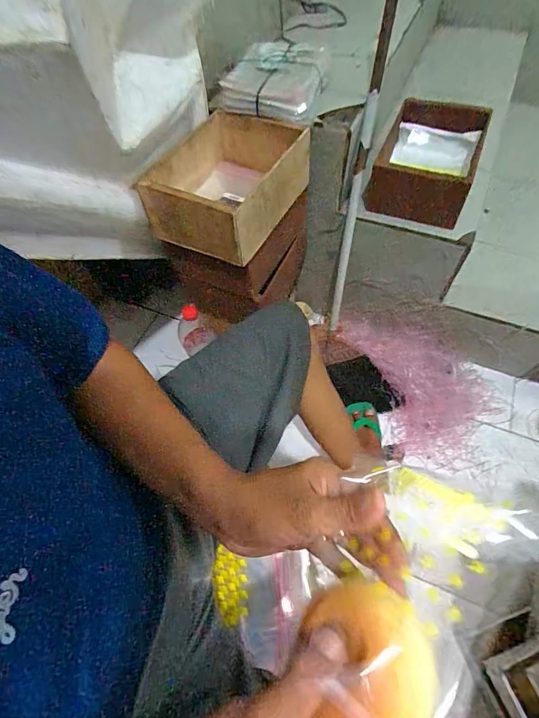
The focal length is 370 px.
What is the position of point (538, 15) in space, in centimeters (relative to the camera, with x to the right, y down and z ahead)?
(81.9, -104.5, 112.3)

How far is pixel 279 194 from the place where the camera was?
2.058 feet

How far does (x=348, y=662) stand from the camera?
211mm

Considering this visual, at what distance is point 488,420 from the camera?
3.203 feet

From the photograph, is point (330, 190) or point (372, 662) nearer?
point (372, 662)

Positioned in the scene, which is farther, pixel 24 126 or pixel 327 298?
pixel 327 298

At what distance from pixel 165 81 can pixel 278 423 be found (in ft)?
2.017

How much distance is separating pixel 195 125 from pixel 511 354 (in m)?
0.940

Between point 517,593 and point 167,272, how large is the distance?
95.0cm

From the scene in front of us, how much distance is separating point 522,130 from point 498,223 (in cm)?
65.8

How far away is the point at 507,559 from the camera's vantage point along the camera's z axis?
0.807 meters

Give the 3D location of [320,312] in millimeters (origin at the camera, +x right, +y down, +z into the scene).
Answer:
(154, -139, 1114)

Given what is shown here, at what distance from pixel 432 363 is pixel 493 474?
31.0 cm

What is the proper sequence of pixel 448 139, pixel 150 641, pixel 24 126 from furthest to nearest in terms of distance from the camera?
pixel 448 139 → pixel 24 126 → pixel 150 641

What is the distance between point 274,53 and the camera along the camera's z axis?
0.697 metres

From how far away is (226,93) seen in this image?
0.683m

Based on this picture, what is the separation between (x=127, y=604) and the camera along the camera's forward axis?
354 mm

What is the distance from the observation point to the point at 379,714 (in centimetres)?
20.1

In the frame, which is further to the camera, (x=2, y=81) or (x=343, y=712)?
(x=2, y=81)

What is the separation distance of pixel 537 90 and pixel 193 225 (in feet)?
4.663

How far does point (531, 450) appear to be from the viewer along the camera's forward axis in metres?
0.941

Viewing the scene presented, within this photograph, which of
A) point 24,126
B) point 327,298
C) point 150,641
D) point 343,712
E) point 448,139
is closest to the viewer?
point 343,712

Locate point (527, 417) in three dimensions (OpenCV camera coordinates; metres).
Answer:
(0.683, 0.156, 0.978)
